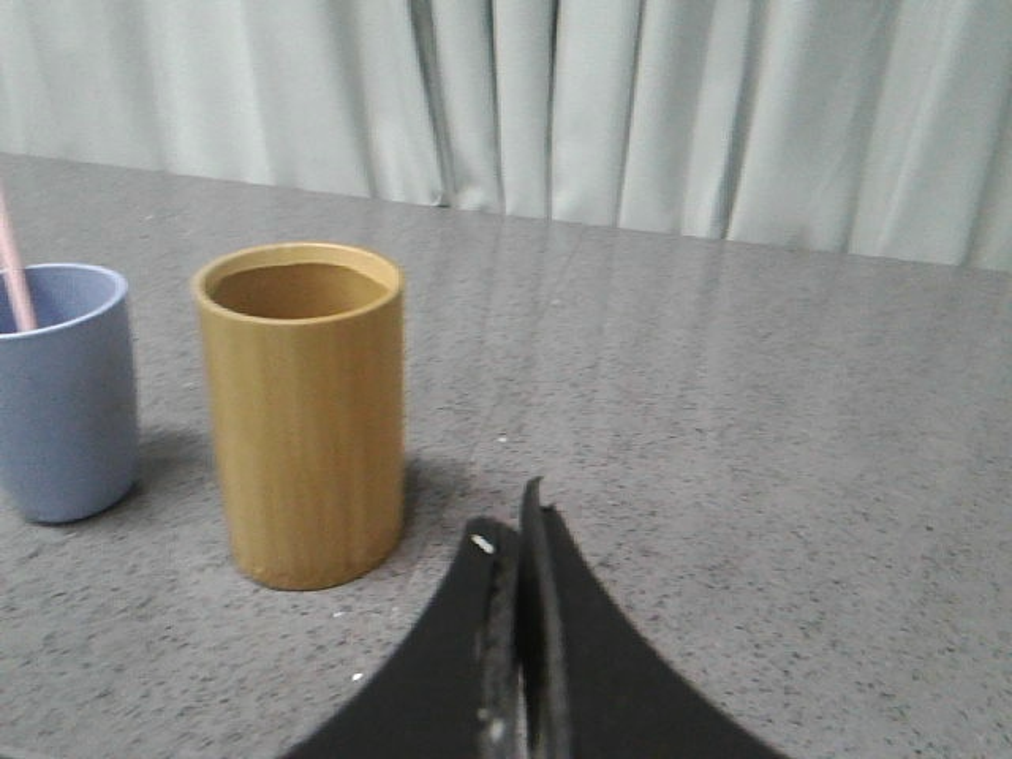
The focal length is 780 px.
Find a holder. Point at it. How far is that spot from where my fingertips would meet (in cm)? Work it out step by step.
Where the fingertips would meet: at (521, 575), depth ~ 11.7 cm
Holder: at (302, 416), depth ~ 29.9 cm
Ahead = object depth - fingertip depth = 29.9 - 11.7 = 18.2 cm
Right of the fingertips ~ -7.9 cm
Down from the fingertips ~ -1.1 cm
Total distance = sqrt(ahead**2 + right**2 + down**2) = sqrt(18.2**2 + (-7.9)**2 + (-1.1)**2) = 19.9 cm
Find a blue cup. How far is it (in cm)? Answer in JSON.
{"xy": [59, 392], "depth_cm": 33.3}
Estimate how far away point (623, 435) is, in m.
0.454
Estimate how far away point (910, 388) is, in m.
0.519
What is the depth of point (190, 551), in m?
0.357
